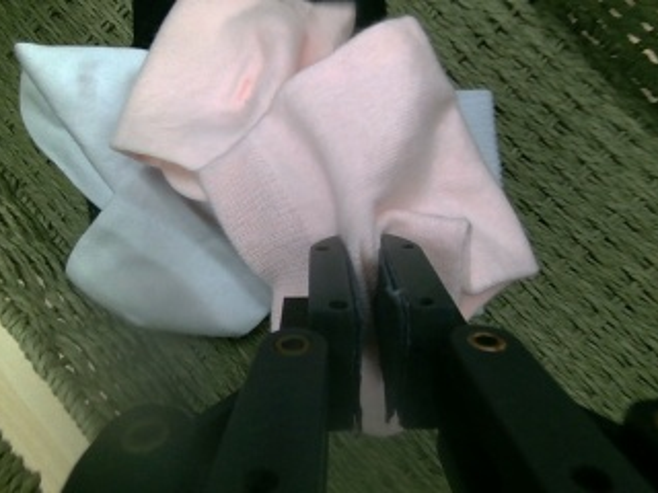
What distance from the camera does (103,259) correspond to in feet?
0.616

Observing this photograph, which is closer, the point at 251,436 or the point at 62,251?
the point at 251,436

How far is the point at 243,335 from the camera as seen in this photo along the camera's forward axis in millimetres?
205

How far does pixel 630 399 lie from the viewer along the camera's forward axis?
0.196m

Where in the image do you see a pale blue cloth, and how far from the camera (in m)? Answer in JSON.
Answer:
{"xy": [142, 268], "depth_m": 0.190}

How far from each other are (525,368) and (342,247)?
54 millimetres

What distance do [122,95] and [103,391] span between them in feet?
0.395

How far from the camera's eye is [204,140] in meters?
0.150

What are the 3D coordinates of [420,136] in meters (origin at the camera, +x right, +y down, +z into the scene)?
(0.025, -0.030, 0.122)

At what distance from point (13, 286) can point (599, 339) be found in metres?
0.237

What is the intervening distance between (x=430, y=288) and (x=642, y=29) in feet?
0.584

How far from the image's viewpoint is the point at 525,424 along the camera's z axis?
0.175 feet

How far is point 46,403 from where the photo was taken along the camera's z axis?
0.217m

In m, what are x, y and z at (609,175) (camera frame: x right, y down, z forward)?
(0.125, -0.032, 0.200)

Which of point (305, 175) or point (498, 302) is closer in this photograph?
point (305, 175)

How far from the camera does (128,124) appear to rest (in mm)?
159

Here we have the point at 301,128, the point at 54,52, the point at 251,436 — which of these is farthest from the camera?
the point at 54,52

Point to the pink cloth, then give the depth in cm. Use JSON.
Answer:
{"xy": [350, 155], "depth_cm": 11.6}

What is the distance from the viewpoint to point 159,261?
19.1 centimetres
